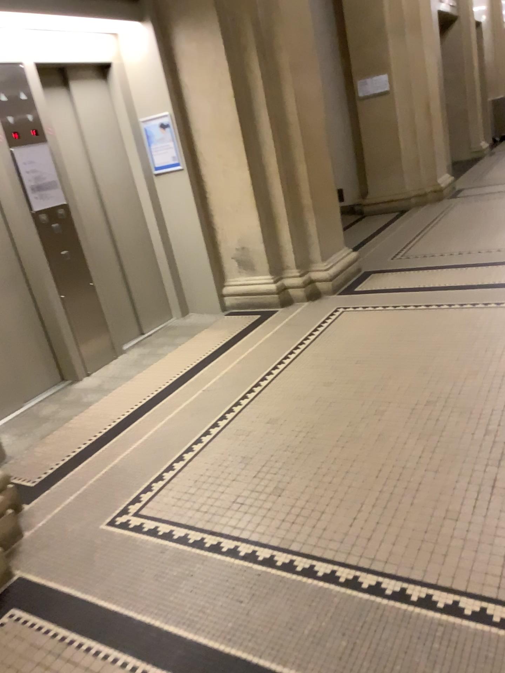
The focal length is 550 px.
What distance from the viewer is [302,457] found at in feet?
8.36

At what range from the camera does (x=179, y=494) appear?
248 cm

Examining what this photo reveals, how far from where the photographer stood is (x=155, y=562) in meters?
2.09

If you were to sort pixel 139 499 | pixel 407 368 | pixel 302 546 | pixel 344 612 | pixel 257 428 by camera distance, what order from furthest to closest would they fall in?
pixel 407 368
pixel 257 428
pixel 139 499
pixel 302 546
pixel 344 612

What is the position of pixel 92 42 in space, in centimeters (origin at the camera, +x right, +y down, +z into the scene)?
(-122, -220, 424)

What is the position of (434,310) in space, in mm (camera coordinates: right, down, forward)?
(1297, -134, 3930)

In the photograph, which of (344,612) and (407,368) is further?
(407,368)

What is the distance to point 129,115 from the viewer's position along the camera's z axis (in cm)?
462

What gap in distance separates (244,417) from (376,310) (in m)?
1.65

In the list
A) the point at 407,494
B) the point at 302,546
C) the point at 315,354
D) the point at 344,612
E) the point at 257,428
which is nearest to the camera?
the point at 344,612

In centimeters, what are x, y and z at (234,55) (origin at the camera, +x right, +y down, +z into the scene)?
(-13, -212, 428)

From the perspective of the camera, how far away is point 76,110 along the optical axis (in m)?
4.30

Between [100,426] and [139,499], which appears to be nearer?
[139,499]

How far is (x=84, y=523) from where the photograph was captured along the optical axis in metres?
2.41

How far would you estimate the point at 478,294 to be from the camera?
4.03 m

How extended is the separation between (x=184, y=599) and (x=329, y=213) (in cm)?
376

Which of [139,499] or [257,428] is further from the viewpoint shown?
[257,428]

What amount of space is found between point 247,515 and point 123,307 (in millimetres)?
2876

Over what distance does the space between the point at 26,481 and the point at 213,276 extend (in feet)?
8.44

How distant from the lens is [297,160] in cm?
462

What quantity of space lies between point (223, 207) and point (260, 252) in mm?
495

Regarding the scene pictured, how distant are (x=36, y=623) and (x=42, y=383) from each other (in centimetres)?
231

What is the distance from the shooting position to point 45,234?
388cm
